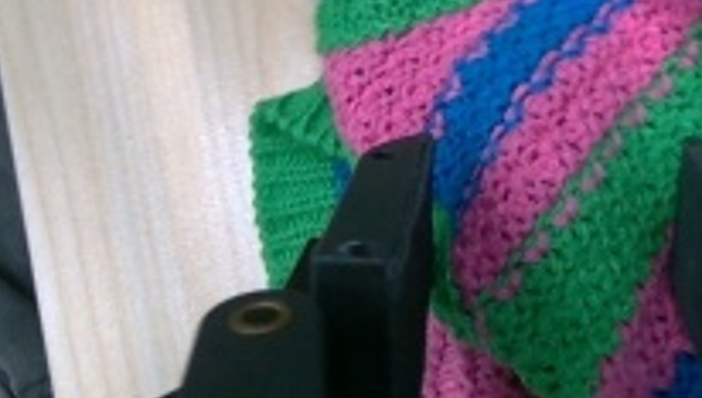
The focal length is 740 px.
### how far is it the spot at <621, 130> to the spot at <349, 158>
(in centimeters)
4.7 centimetres

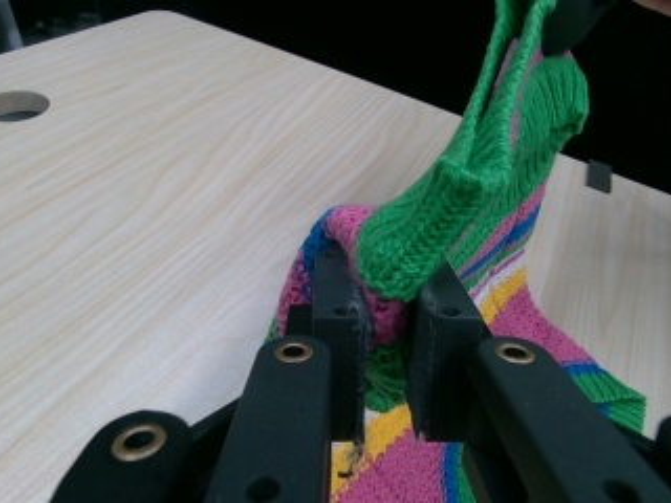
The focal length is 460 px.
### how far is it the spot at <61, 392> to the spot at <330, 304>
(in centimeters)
17.7 centimetres

